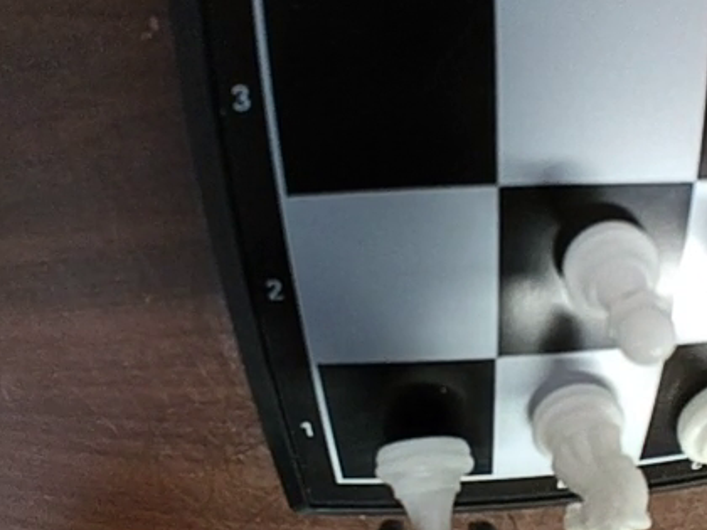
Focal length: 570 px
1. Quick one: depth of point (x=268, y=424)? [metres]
0.109 metres
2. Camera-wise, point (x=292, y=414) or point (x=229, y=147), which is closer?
point (x=229, y=147)
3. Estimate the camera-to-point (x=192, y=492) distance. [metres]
0.148 metres
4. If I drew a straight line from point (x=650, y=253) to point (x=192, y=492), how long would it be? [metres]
0.133 metres
